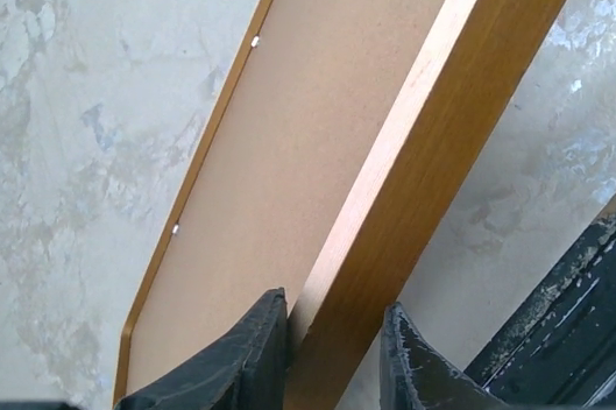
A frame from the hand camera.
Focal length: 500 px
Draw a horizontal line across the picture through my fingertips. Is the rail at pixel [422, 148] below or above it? above
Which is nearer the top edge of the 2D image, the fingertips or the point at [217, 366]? the fingertips
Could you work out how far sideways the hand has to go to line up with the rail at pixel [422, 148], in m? right 0.021 meters
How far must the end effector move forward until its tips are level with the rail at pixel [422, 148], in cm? about 0.9 centimeters
